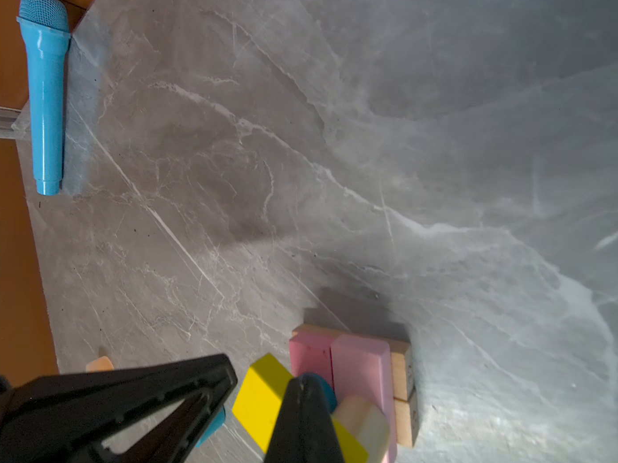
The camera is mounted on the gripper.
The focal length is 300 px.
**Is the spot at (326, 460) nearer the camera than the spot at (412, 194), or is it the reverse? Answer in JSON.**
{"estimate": "spot at (326, 460)"}

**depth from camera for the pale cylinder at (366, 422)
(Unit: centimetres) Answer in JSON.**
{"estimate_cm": 14.4}

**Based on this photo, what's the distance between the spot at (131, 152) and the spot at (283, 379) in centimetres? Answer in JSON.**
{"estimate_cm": 29.0}

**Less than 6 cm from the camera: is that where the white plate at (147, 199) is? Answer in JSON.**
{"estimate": null}

